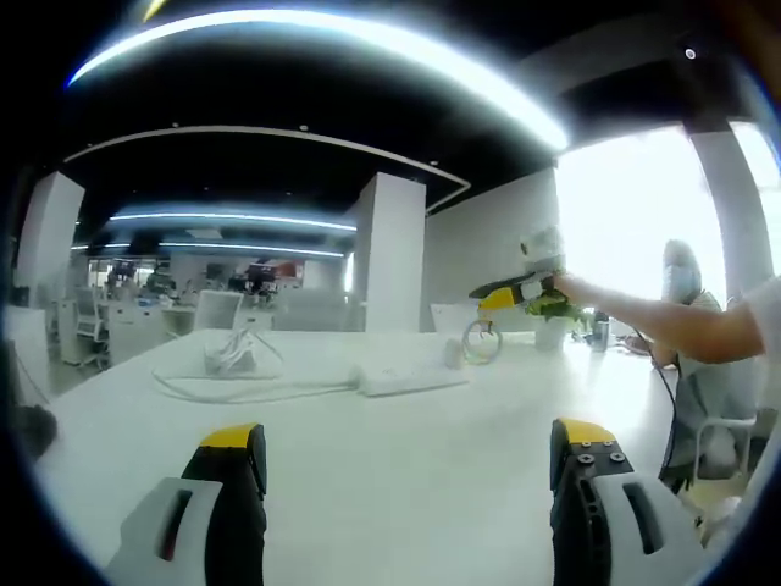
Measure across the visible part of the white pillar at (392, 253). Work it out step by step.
Physical span ≈ 82.0 cm
Opposite edges: (355, 251), (422, 255)
Apparent span = √((422 − 355)² + (255 − 251)²) = 67 px
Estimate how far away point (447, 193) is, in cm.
318.3
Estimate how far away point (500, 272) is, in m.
2.647
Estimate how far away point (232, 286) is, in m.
3.898
